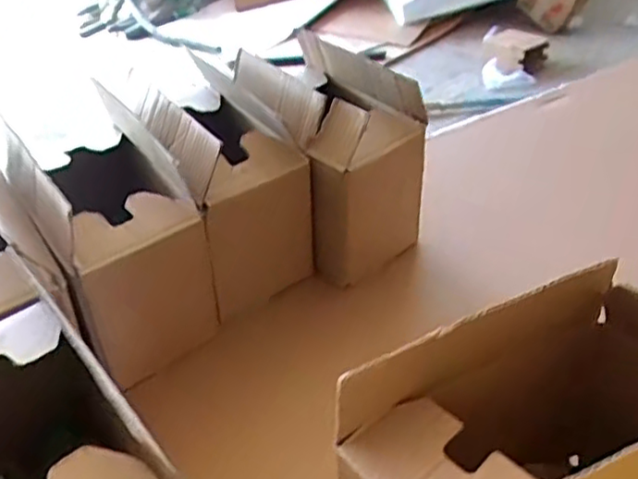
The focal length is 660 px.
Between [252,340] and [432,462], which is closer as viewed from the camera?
[432,462]

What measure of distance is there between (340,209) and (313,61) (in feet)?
0.809

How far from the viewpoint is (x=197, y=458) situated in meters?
0.798

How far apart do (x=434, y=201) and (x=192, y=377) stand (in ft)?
2.077

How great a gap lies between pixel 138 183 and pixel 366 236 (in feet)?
0.876

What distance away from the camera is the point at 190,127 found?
2.176 ft

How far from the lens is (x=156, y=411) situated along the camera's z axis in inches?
30.47

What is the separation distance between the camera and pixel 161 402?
77.6 cm

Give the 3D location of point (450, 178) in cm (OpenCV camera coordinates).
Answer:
(23.5, -10.8, 118.5)

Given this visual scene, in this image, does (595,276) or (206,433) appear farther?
(206,433)

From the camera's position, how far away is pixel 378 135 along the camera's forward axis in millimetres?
750

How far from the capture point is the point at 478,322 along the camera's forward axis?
1.391ft

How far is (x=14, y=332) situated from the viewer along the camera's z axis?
500 mm

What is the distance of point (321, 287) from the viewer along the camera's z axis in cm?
76.2

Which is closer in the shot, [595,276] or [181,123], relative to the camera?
[595,276]

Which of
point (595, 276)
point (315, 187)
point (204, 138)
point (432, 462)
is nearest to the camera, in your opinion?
point (432, 462)

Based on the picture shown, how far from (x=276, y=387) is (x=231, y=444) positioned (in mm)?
87

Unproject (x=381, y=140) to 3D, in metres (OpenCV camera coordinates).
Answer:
(0.071, -0.113, 0.753)

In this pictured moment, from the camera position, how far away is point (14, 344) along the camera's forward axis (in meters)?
0.493

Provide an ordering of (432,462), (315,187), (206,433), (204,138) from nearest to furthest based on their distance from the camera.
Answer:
(432,462) < (204,138) < (315,187) < (206,433)

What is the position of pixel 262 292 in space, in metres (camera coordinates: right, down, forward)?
(-0.065, 0.061, 0.757)

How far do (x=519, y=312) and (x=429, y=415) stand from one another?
0.091 m

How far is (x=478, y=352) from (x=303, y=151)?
0.336 metres
